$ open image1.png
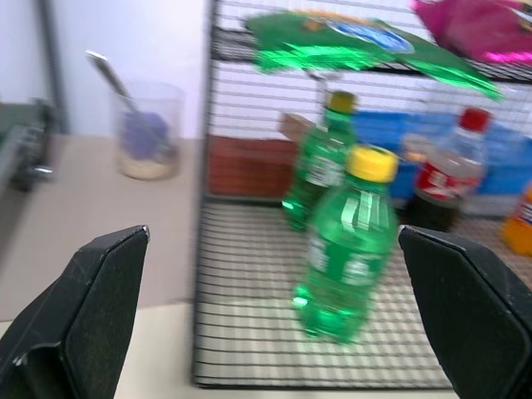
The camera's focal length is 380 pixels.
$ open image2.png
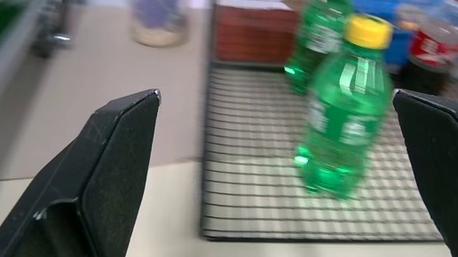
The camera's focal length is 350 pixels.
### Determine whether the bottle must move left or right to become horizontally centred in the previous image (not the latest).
left

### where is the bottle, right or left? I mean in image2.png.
right

